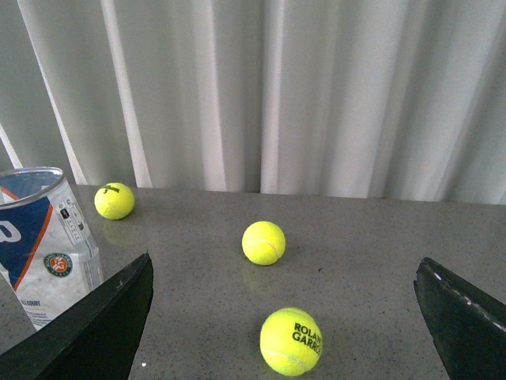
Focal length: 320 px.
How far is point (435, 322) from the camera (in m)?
0.089
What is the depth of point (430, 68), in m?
0.578
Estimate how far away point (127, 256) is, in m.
0.519
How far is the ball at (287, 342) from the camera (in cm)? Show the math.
Real span ~ 6.5 cm
Edges: (259, 342), (322, 342)
Span in pixels = 322 - 259 = 63 px
Distance = focal length * real span / span in pixels = 320 * 6.5 / 63 = 33.0 cm
